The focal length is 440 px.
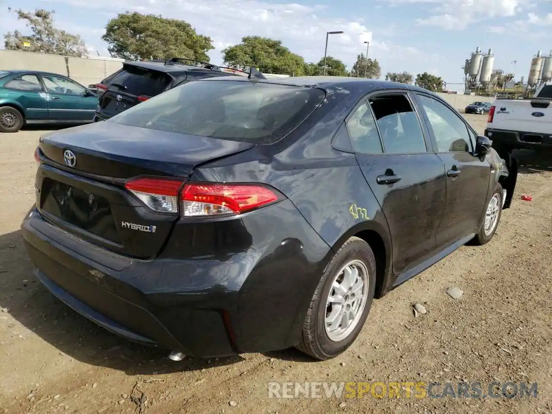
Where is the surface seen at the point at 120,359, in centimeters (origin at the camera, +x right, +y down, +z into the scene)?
(-91, 89, 258)

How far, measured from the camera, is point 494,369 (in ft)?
8.93

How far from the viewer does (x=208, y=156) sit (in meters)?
2.14

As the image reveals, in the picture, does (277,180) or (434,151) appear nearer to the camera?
(277,180)

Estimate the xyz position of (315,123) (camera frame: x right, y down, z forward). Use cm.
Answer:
(23, -49, 256)

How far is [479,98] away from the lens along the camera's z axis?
54156mm

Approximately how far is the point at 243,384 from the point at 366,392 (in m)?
0.69

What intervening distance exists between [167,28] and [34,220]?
175 feet

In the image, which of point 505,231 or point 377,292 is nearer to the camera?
point 377,292

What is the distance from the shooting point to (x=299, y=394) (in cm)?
242

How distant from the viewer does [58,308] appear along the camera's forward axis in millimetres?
3035

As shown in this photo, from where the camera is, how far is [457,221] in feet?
12.6

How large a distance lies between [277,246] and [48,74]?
1155cm

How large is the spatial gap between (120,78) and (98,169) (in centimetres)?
560

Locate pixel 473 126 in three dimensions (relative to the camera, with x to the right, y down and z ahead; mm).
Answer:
(10090, -4126, 22578)

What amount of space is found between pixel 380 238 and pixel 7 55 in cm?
3066

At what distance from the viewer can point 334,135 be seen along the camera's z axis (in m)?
2.62

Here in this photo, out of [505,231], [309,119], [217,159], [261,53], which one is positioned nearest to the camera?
[217,159]

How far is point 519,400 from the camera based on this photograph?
97.3 inches

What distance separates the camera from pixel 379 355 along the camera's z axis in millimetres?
2811

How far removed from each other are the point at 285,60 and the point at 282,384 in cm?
7043

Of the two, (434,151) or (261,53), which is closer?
(434,151)

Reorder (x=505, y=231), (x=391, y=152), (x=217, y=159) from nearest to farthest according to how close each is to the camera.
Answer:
(x=217, y=159) < (x=391, y=152) < (x=505, y=231)
